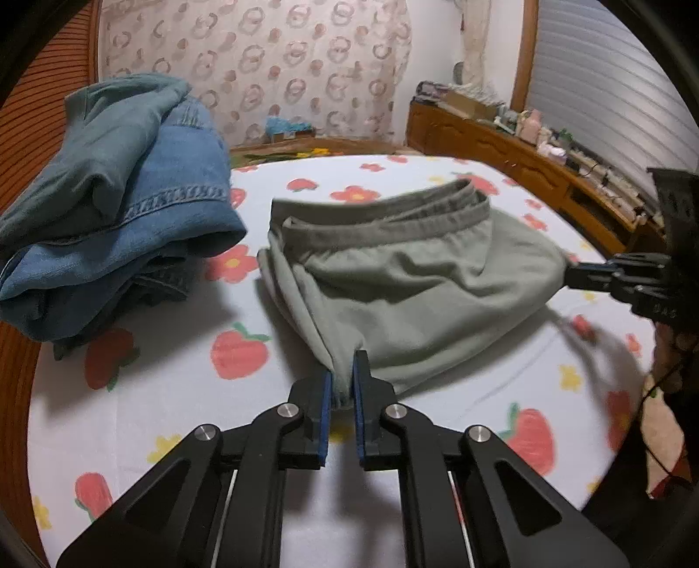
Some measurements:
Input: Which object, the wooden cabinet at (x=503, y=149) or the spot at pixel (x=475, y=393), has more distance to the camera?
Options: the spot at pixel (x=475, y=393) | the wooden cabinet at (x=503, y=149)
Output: the wooden cabinet at (x=503, y=149)
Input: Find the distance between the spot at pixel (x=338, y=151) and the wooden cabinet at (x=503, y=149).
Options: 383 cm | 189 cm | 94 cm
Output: 94 cm
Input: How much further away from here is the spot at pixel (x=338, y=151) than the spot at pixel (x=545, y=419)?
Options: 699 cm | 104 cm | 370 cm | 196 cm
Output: 104 cm
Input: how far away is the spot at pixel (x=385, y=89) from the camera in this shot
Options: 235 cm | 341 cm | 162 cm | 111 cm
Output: 162 cm
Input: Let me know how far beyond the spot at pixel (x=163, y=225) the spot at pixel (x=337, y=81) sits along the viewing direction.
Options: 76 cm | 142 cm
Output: 142 cm
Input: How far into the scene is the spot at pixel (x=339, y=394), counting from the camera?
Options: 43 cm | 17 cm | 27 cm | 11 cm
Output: 11 cm
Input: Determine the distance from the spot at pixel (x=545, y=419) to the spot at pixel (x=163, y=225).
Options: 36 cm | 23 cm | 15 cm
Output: 23 cm
